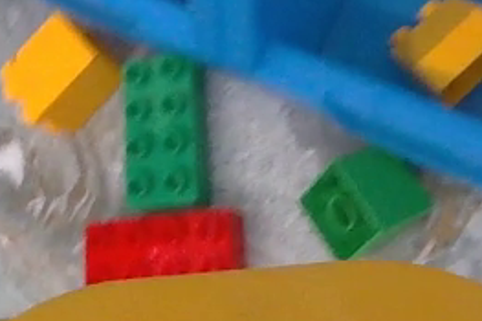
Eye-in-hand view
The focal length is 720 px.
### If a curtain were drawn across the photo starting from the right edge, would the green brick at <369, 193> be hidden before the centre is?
yes

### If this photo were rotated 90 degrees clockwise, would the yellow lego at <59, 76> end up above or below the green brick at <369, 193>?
above

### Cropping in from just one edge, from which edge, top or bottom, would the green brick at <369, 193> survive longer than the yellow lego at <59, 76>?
top

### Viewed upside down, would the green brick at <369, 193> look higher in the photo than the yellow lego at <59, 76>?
yes

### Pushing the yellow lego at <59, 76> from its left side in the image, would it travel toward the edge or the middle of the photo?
the middle

